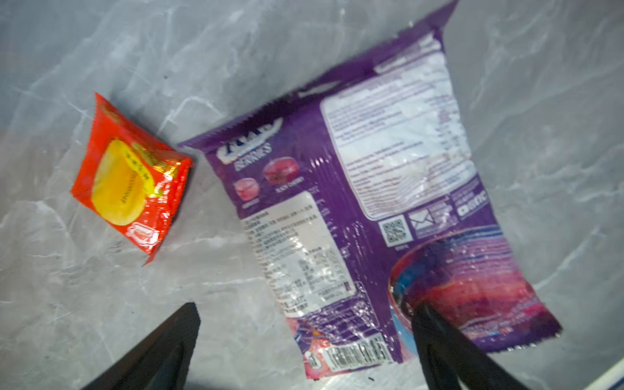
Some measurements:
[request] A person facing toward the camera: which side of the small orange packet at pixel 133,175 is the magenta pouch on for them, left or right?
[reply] left
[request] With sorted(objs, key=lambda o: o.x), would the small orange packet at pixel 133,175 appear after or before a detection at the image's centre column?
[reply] before
